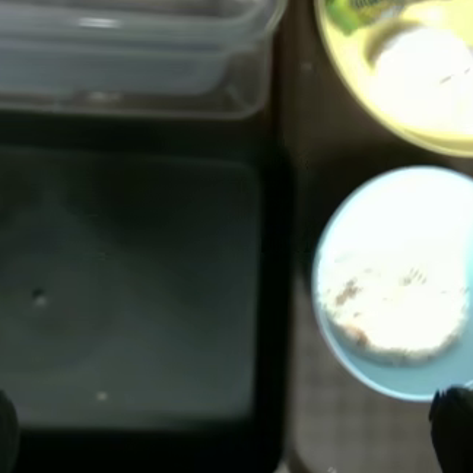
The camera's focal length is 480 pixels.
Would the bowl at column 419, row 209 need to move right or left in this photo to end up aligned with the gripper? left
Which horizontal direction does the black tray at column 34, row 254 take toward the bowl at column 419, row 209 in this image, right or left? right
